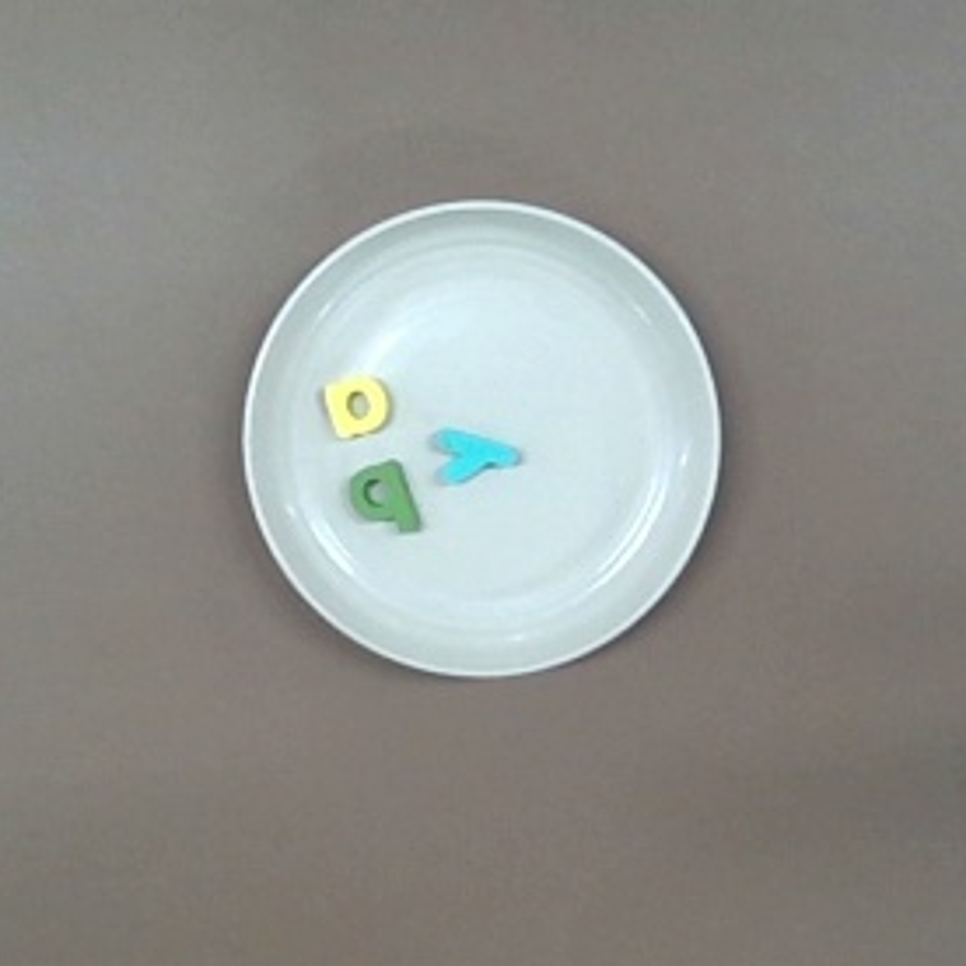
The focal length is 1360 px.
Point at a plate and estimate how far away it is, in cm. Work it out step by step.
Location: (484, 418)
Opposite edges: (246, 441), (719, 441)
Span in the image = 719 - 246 = 473 px
Real span ≈ 19.7 cm
Distance = focal length · real span / span in the image = 1360 · 19.7 / 473 = 56.6 cm
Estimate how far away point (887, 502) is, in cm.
58.7
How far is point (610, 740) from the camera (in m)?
0.609
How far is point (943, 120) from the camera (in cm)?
56.0
